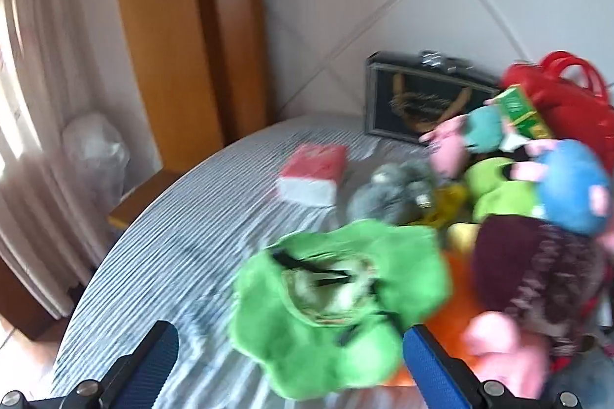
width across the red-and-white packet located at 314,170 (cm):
9
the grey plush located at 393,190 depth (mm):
370
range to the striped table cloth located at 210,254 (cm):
41
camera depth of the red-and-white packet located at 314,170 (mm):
436
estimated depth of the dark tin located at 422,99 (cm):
50
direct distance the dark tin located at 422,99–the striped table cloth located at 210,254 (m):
0.48
